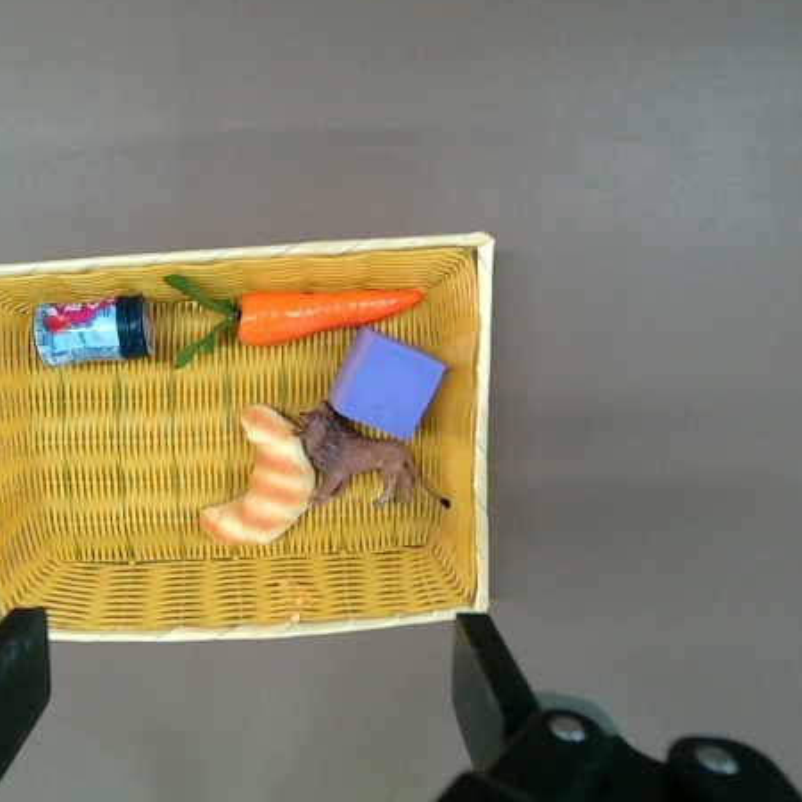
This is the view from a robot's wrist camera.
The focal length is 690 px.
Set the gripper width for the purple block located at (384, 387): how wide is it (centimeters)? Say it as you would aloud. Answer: seven centimetres
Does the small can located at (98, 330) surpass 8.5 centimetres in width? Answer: no
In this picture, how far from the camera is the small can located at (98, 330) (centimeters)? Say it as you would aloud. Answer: forty-nine centimetres
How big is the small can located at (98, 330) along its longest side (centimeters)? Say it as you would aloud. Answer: eight centimetres
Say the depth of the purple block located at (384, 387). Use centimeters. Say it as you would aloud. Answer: forty-nine centimetres
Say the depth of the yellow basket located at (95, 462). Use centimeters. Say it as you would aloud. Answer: fifty-six centimetres
